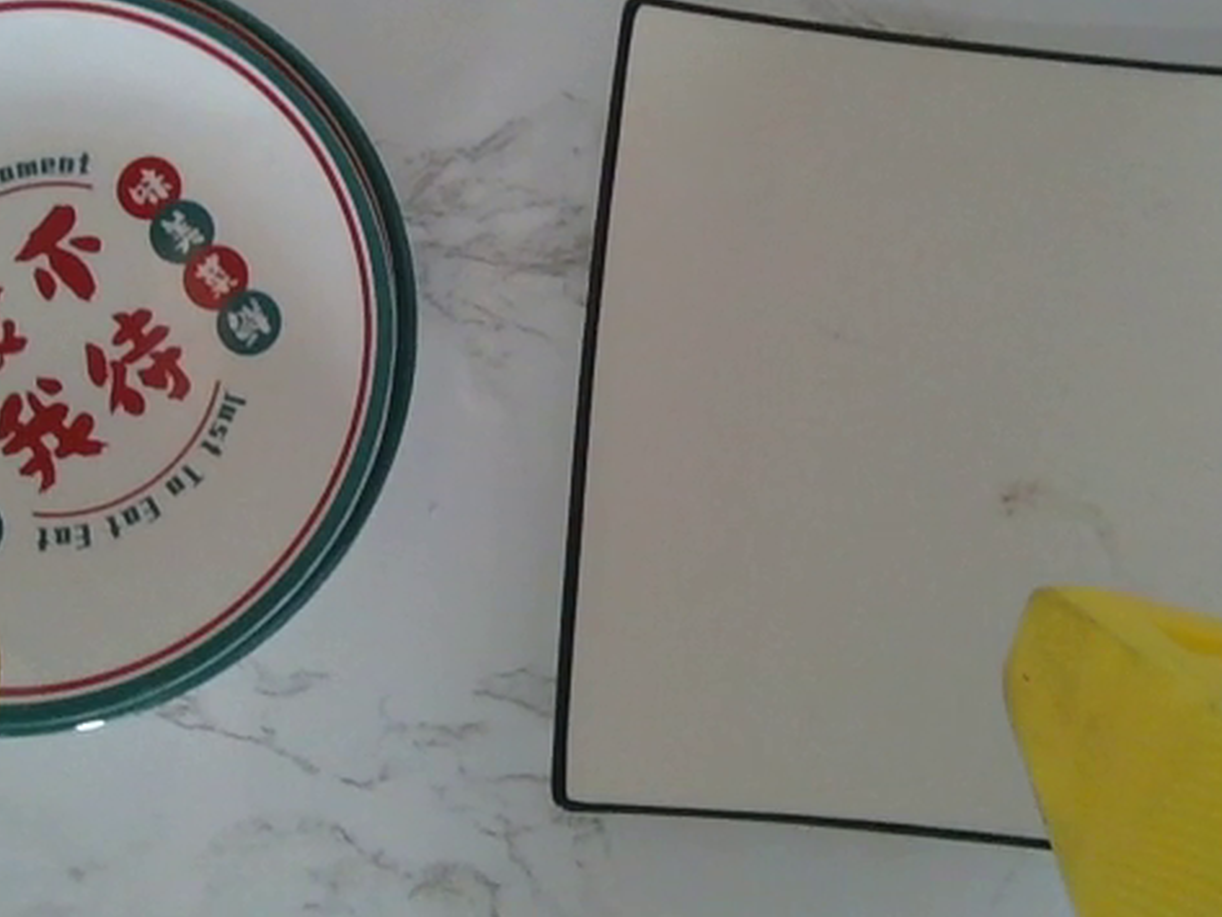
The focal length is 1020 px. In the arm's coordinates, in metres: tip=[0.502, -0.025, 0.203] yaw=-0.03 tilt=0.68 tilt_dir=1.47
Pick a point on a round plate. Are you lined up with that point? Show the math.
Round plate: at (32, 337)
Spot straight below the gripper: (468, 533)
Gap right in the image ≈ -0.111 m
Gap up in the image ≈ 0.050 m
Image right, in the arm's axes = (cos(yaw), sin(yaw)) = (cos(-0.03), sin(-0.03)) = (1.000, -0.030)
Image up, in the arm's axes = (-sin(yaw), cos(yaw)) = (0.030, 1.000)
Move = gap right × image right + gap up × image up = -0.111 × (1.000, -0.030) + 0.050 × (0.030, 1.000) = (-0.110, 0.053) m
Goal = tip + move = (0.502, -0.025) + (-0.110, 0.053) = (0.392, 0.028) m
Distance to move = √((-0.110)² + 0.053²) = 0.122 m
Lined up (within 0.02 m)? 0.122 ≥ 0.02, so no
